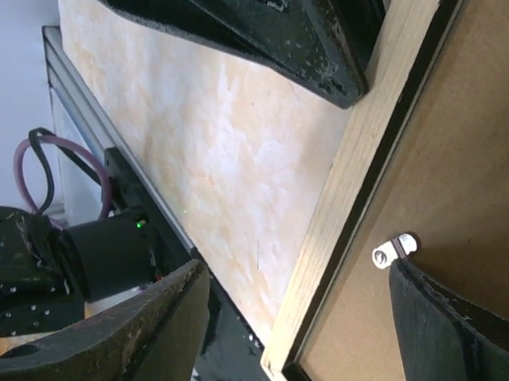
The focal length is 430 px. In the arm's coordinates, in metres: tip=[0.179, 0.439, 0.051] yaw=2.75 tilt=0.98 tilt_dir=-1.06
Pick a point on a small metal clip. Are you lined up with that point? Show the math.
Small metal clip: at (395, 250)
Where the gripper would land if lowered straight down: (341, 252)
Gap right in the picture ≈ 0.021 m
Gap up in the picture ≈ 0.007 m
Picture right, in the arm's axes = (cos(yaw), sin(yaw)) = (cos(2.75), sin(2.75)) = (-0.924, 0.382)
Picture up, in the arm's axes = (-sin(yaw), cos(yaw)) = (-0.382, -0.924)
Move = gap right * picture right + gap up * picture up = 0.021 * (-0.924, 0.382) + 0.007 * (-0.382, -0.924) = (-0.022, 0.002) m
Goal = tip + move = (0.179, 0.439) + (-0.022, 0.002) = (0.157, 0.441) m
Length of the move = sqrt((-0.022)^2 + 0.002^2) = 0.022 m
Lined up (within 0.02 m)? 0.022 >= 0.02, so no
